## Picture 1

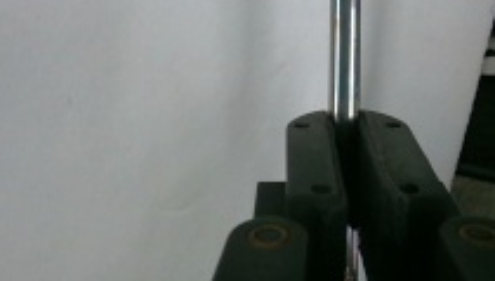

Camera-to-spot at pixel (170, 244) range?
5.8 inches
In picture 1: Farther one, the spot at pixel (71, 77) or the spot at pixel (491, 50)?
The spot at pixel (491, 50)
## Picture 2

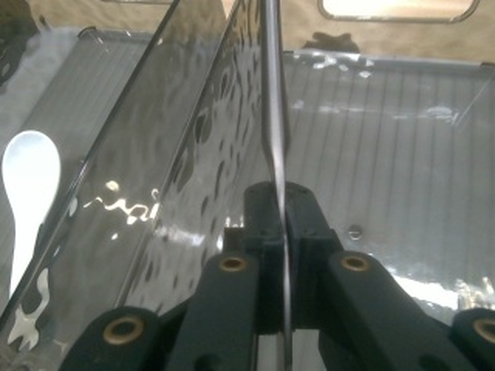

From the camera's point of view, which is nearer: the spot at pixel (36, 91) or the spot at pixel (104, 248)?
The spot at pixel (104, 248)
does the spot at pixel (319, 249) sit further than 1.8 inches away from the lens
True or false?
True
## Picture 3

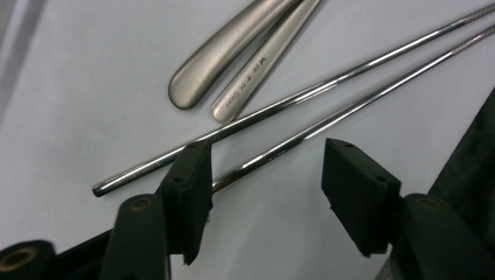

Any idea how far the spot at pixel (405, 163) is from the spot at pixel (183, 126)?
4.6 inches
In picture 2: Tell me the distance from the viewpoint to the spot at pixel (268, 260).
2.9 inches
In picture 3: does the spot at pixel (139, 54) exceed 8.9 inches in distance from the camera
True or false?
False
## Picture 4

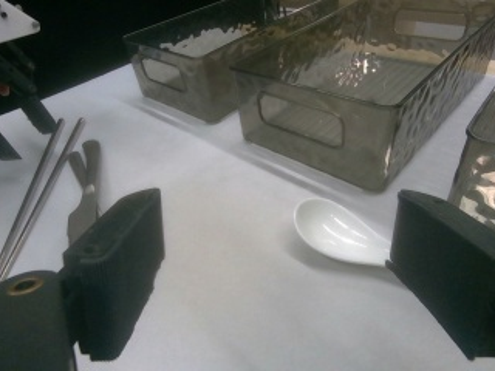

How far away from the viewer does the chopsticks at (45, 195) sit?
12.5 inches
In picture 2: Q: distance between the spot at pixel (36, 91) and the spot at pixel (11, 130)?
1.5 inches
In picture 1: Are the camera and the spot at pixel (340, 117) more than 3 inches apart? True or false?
True
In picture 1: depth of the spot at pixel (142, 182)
5.8 inches
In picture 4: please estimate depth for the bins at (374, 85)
15.5 inches
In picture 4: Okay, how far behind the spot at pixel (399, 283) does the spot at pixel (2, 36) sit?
2.4 inches
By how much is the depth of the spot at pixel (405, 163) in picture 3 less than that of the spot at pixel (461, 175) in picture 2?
2.2 inches
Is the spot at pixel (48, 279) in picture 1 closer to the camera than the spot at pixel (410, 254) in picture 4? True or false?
False
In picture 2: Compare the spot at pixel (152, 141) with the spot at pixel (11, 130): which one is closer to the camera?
The spot at pixel (152, 141)
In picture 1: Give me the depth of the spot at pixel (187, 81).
5.6 inches
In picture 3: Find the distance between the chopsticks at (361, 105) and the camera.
5.1 inches
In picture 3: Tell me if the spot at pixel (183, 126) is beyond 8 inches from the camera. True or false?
False
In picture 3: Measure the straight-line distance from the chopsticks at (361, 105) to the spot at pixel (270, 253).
3.6 inches
